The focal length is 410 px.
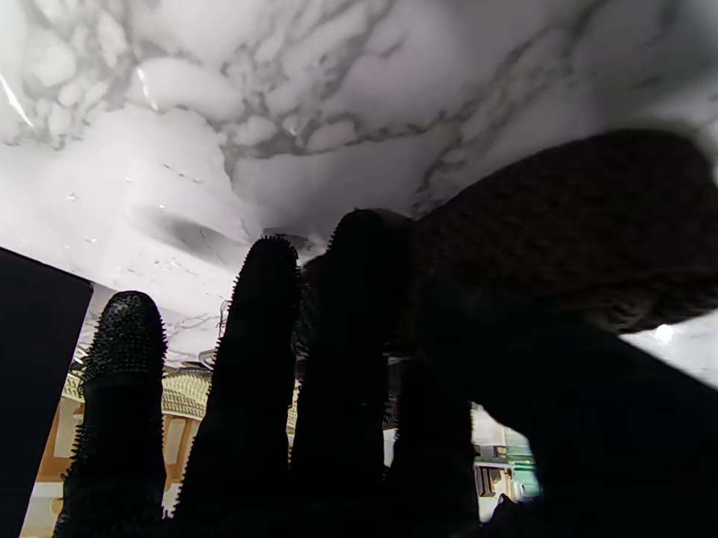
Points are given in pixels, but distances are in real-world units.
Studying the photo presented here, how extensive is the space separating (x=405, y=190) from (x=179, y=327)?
17.6 cm

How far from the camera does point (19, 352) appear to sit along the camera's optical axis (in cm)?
13.7

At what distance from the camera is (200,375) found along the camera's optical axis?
1.147 ft

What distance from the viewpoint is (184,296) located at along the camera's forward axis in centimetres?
18.5

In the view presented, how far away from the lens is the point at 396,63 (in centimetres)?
7.8

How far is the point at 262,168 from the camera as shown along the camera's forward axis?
104 millimetres

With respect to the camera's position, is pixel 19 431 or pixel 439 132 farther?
pixel 19 431

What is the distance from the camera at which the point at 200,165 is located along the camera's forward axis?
0.103m

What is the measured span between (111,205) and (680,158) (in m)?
0.144

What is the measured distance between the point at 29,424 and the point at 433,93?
0.568 ft

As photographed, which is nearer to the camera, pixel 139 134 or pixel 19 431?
pixel 139 134

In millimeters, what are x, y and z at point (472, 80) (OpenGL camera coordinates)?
(21, 36, -82)

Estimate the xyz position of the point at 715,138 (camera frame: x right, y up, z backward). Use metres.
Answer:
(0.075, 0.028, -0.097)

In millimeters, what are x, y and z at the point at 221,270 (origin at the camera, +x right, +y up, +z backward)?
(-56, -1, -160)

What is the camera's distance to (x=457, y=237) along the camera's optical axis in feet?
0.308

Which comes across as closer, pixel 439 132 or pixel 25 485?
pixel 439 132

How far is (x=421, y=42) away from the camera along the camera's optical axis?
0.075 metres

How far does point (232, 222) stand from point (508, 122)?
0.082 m

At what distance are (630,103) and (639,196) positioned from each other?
1.9cm

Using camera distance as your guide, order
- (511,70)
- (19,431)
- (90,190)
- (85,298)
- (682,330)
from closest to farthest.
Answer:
(511,70), (90,190), (19,431), (85,298), (682,330)

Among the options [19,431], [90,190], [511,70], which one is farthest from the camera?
[19,431]

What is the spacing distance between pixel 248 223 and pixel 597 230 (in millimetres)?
92

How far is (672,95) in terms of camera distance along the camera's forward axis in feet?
0.283
